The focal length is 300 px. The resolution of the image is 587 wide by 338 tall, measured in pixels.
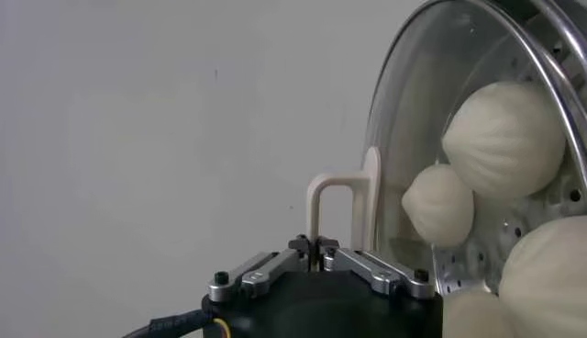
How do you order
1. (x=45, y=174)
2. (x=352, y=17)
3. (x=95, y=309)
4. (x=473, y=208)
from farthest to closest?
(x=95, y=309), (x=45, y=174), (x=352, y=17), (x=473, y=208)

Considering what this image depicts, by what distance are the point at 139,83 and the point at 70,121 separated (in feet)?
0.475

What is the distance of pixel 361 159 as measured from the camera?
50.9 centimetres

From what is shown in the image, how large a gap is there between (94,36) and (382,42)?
18.43 inches

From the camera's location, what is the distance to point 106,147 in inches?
20.68

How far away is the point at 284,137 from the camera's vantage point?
0.507 metres

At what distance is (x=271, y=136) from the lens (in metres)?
0.508

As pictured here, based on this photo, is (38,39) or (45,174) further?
(45,174)

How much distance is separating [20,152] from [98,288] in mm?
283

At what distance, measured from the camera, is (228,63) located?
0.491 m

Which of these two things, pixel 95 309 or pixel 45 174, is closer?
pixel 45 174

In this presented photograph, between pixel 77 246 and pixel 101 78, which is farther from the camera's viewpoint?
pixel 77 246

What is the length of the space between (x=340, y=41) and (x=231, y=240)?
1.264 ft

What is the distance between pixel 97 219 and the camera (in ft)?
1.802

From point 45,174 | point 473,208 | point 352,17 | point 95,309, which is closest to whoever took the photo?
point 473,208

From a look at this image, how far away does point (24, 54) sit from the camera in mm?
498

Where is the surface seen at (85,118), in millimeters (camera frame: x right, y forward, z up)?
(-365, 517, 91)

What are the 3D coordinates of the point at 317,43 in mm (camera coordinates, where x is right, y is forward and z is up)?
(34, 479, 204)

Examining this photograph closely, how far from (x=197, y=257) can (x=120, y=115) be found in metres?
0.285

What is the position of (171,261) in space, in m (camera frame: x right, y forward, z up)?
(-0.232, 0.559, -0.166)

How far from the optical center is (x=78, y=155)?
52.9 centimetres

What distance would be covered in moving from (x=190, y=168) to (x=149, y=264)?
0.202 meters

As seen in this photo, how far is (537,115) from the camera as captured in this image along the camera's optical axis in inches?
7.05
